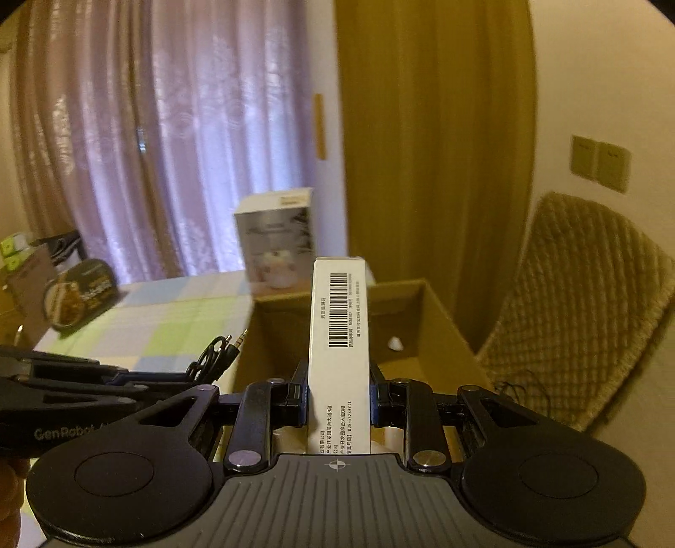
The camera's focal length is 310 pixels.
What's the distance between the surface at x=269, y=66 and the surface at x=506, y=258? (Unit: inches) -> 49
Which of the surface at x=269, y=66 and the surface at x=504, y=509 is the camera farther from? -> surface at x=269, y=66
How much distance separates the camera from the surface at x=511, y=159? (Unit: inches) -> 26
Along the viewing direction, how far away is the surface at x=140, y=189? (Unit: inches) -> 50
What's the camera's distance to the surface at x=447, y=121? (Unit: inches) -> 23
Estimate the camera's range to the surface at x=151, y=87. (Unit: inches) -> 42
